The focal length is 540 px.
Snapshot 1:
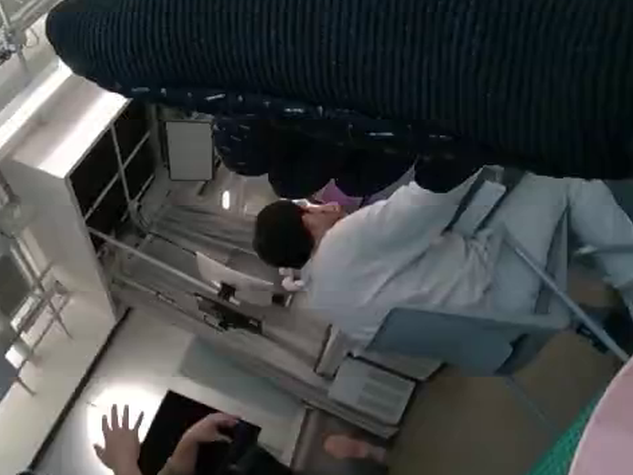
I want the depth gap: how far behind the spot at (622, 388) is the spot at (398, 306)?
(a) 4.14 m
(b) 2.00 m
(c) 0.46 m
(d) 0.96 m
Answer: (d)
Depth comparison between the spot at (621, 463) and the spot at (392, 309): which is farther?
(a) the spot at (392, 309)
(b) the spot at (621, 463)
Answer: (a)
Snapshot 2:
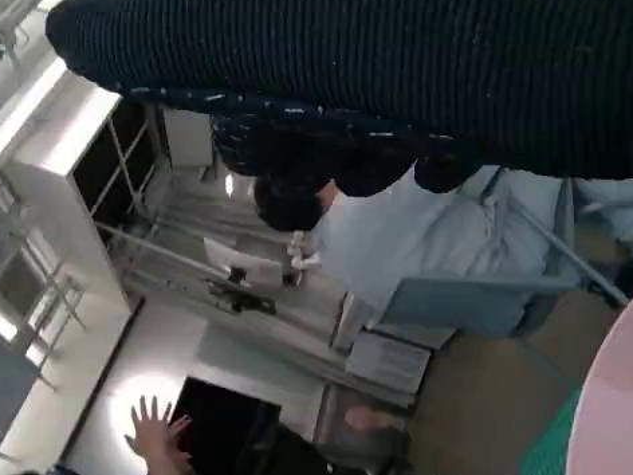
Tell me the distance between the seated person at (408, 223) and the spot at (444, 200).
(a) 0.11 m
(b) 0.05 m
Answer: (a)
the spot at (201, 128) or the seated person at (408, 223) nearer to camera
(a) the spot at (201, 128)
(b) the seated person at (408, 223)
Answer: (b)
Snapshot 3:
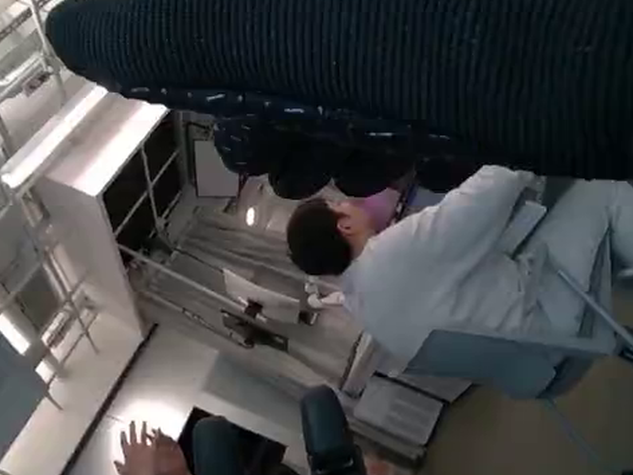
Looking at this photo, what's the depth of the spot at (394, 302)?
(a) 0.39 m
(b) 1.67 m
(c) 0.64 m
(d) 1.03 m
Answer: (d)
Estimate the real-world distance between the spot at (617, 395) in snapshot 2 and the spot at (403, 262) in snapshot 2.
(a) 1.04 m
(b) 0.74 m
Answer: (a)
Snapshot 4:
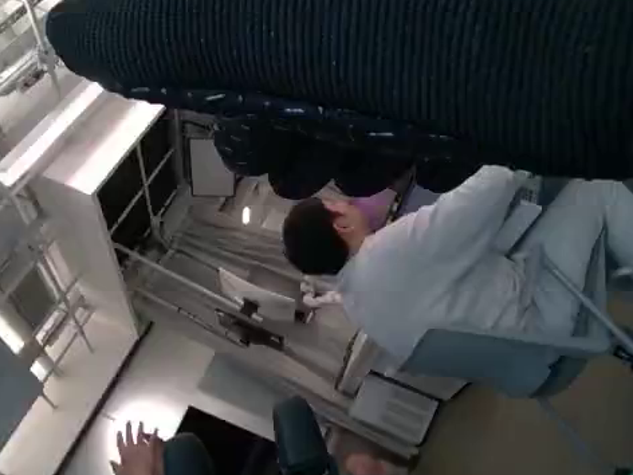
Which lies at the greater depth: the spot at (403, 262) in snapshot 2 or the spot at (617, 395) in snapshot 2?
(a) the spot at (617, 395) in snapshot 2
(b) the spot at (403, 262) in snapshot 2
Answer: (b)
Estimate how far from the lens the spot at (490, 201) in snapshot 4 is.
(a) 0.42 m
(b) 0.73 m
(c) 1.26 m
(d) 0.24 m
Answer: (c)
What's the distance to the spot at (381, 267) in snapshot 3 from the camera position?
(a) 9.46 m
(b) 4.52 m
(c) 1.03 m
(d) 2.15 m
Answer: (c)
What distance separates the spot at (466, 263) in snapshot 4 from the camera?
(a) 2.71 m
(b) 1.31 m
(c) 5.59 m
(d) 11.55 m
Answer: (b)
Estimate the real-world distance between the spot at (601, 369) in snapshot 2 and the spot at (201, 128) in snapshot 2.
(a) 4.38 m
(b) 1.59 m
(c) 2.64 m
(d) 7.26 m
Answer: (a)
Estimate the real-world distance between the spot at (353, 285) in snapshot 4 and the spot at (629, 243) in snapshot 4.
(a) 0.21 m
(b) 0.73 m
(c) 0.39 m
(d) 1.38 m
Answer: (b)
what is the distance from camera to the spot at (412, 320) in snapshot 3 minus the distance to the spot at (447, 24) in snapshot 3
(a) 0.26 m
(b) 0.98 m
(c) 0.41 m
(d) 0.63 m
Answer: (b)
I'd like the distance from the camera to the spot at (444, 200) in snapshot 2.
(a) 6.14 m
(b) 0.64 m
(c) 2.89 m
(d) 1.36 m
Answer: (d)
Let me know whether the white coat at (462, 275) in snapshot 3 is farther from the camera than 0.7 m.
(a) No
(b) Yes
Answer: (b)
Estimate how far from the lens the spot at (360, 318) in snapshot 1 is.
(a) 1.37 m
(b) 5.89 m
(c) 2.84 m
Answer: (a)
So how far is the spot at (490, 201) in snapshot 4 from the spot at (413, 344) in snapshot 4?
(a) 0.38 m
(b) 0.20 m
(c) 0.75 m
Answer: (a)
